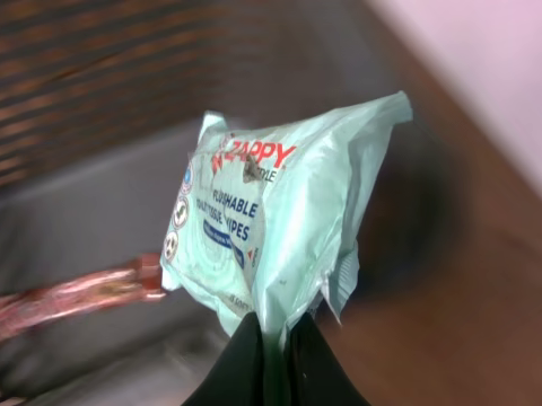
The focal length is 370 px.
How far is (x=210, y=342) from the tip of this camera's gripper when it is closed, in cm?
35.4

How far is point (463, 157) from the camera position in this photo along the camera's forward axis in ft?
1.731

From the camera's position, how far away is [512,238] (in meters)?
0.493

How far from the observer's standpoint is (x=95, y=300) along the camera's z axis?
413mm

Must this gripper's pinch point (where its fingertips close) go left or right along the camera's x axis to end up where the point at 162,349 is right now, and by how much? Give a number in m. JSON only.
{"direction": "left", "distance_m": 0.123}

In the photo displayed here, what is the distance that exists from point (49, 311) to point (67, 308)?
2.0 cm

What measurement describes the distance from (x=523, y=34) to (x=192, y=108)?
40.8cm

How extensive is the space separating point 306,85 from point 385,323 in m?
0.348

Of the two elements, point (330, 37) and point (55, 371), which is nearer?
point (55, 371)

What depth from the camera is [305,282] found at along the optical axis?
89mm

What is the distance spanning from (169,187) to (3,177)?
0.190m

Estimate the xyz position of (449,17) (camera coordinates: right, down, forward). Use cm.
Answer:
(24.7, -25.6, 50.1)

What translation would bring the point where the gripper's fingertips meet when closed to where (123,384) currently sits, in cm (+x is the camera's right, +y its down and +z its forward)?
(-16.1, 16.6, 30.5)

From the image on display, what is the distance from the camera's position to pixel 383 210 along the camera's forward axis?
19.36 inches

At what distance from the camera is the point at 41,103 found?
1.174 feet

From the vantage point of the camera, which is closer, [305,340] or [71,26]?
[305,340]

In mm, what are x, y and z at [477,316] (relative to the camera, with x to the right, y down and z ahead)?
(259, 143, 457)

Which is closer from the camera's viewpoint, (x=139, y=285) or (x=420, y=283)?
(x=139, y=285)

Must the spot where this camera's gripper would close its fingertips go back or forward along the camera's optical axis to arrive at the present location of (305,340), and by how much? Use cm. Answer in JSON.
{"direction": "back", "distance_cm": 1.9}

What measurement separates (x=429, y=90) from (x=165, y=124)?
39.6 cm

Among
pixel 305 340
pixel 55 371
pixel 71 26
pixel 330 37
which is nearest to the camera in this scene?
pixel 305 340

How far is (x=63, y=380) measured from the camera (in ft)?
1.287

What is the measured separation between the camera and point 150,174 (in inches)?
18.04

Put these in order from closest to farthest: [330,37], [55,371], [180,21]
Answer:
1. [180,21]
2. [55,371]
3. [330,37]

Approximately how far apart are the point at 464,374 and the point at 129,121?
500mm

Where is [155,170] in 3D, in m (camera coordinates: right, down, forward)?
(-0.145, -0.040, 0.459)

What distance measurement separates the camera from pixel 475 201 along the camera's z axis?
507mm
